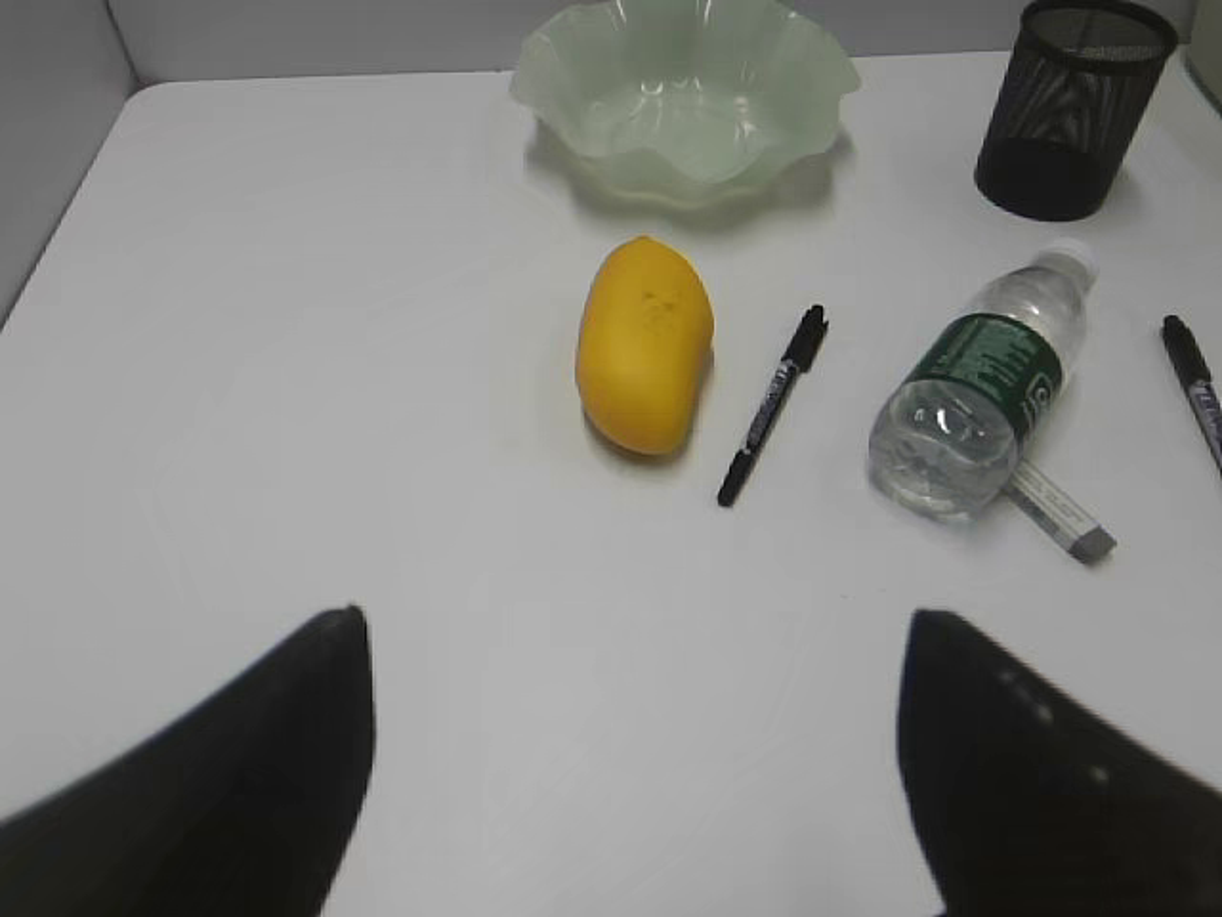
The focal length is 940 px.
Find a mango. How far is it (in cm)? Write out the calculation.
Position in the image: (648, 344)
Endpoints: (580, 330), (709, 363)
Size in the image = sqrt((709 - 580)^2 + (363 - 330)^2) = 133 px
Actual size: about 6.6 cm
Depth = focal length * actual size / size in the image = 940 * 6.6 / 133 = 46.6 cm
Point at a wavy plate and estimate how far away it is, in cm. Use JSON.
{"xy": [688, 98], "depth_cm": 65.8}
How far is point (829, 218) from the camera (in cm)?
57.1
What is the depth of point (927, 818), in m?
0.11
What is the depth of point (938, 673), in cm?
10.6
